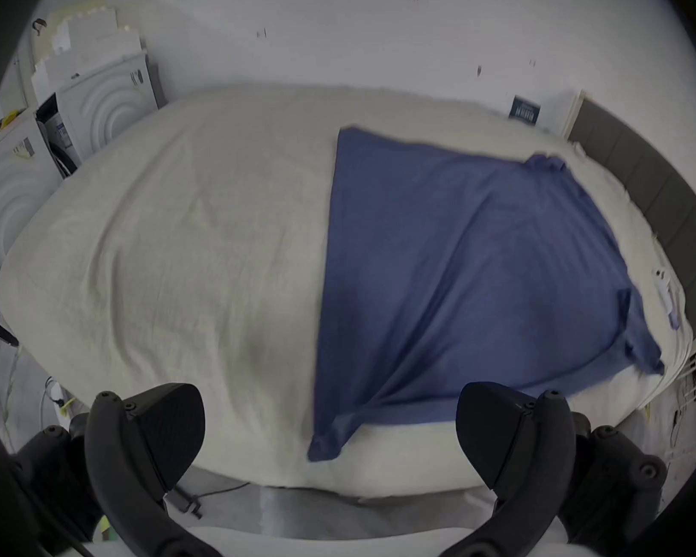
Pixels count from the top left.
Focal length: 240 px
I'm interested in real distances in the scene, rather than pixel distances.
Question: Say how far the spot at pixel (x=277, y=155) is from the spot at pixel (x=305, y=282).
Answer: approx. 10.2 inches

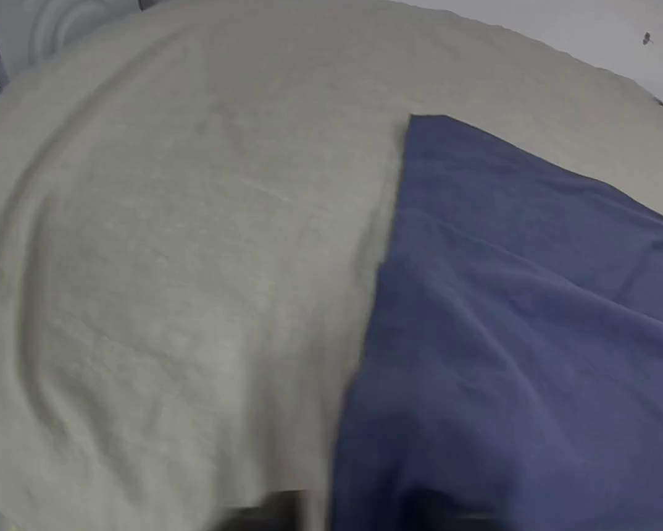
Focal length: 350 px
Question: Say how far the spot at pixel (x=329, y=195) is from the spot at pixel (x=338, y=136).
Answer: approx. 2.7 inches

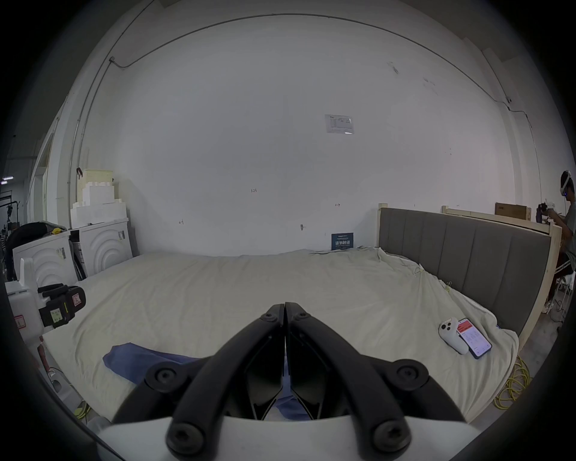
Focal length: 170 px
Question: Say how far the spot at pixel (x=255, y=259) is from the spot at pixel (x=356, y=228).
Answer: approx. 30.4 inches

